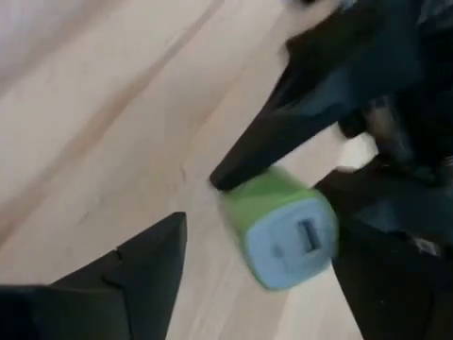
what in-plane offset gets the end effector aligned with the green charger in the wrist cam view
Use metres.
0.004 right and 0.016 up
Give the depth of the green charger relative to the camera. Use metres. Digits only.
0.082
